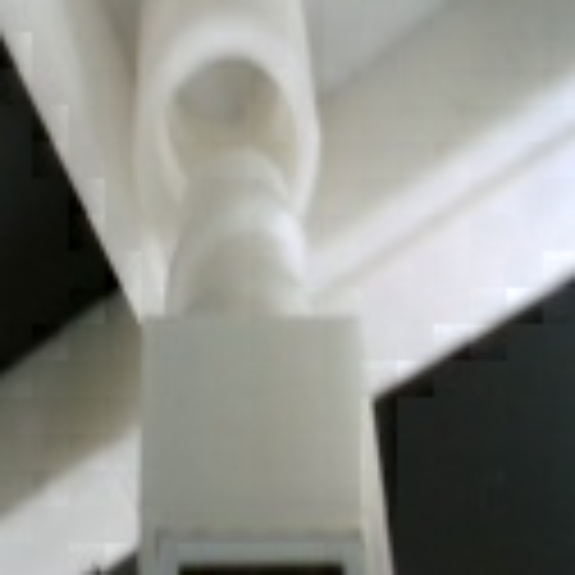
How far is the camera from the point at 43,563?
168mm

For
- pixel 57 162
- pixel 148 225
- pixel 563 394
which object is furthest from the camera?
pixel 563 394

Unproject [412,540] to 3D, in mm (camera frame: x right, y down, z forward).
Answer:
(39, 45, 229)

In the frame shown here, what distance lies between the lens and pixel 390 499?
219 millimetres

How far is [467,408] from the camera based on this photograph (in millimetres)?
206

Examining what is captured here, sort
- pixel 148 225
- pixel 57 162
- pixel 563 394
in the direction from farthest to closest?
pixel 563 394, pixel 57 162, pixel 148 225

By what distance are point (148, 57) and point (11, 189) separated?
0.051 m

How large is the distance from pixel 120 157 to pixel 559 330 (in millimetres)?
122

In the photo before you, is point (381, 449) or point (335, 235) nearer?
point (335, 235)

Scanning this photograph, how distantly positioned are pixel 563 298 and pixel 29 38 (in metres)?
0.139

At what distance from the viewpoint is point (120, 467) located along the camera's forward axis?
0.519 feet

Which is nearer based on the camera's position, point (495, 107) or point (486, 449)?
point (495, 107)

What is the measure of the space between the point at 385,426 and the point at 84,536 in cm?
8.6

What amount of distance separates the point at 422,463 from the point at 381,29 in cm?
8.7

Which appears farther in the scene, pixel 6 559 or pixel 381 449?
pixel 381 449

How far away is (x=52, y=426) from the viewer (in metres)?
0.166

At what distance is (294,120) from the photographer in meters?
0.132

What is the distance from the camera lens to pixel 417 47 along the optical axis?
0.150 m

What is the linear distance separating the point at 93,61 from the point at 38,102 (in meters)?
0.015

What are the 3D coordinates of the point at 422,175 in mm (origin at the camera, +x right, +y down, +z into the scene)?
(25, -12, 137)

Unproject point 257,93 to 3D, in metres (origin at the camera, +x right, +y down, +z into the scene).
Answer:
(-0.006, -0.022, 0.147)

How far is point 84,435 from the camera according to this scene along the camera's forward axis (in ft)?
0.526

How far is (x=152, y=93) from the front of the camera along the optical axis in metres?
0.124
